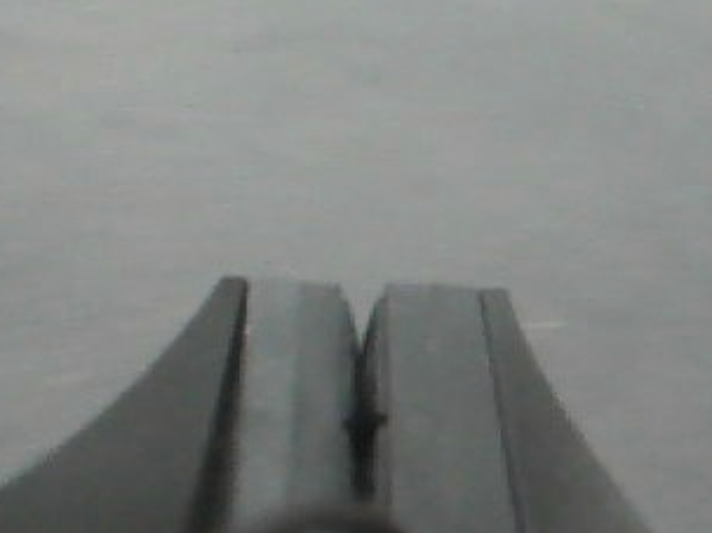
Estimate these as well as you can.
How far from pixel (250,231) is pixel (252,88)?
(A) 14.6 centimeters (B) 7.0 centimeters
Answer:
A
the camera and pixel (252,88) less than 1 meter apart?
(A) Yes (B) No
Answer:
A
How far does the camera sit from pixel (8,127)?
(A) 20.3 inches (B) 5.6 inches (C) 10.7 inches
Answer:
A
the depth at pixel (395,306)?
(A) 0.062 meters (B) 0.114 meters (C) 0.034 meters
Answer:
B
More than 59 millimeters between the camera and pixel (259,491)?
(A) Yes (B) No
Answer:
A
